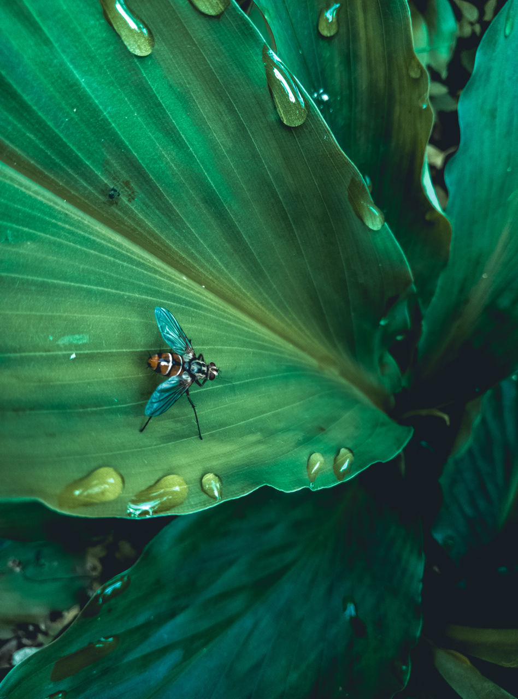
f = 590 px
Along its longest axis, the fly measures 0.7 inches.
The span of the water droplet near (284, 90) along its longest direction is 0.5 inches.
